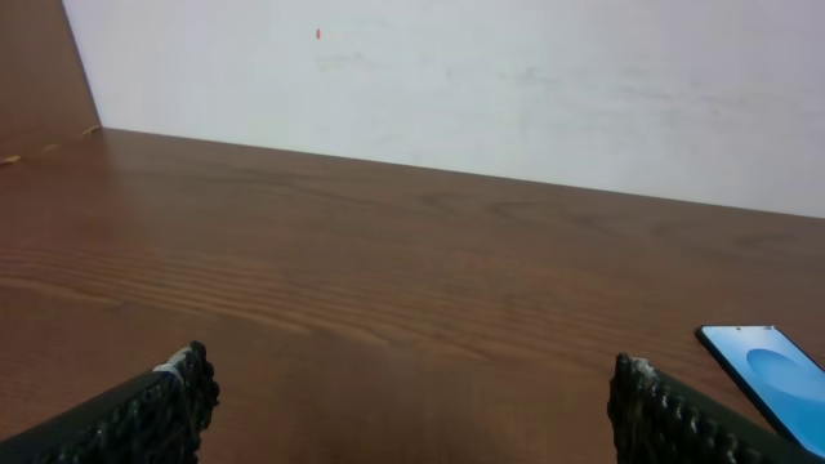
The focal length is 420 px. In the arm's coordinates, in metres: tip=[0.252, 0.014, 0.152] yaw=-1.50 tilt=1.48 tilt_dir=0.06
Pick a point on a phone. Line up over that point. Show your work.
Phone: pixel (777, 375)
Where the gripper would land: below the picture
Offset right in the picture ~ 0.293 m
Offset up in the picture ~ 0.153 m
Picture right, in the arm's axes = (cos(yaw), sin(yaw)) = (cos(-1.50), sin(-1.50)) = (0.071, -0.997)
Picture up, in the arm's axes = (-sin(yaw), cos(yaw)) = (0.997, 0.071)
Move = offset right * picture right + offset up * picture up = 0.293 * (0.071, -0.997) + 0.153 * (0.997, 0.071) = (0.173, -0.281) m
Target = tip + move = (0.252, 0.014) + (0.173, -0.281) = (0.425, -0.267) m
Length of the move = sqrt(0.173**2 + (-0.281)**2) = 0.330 m
Already lined up (within 0.02 m)? 0.330 >= 0.02, so no
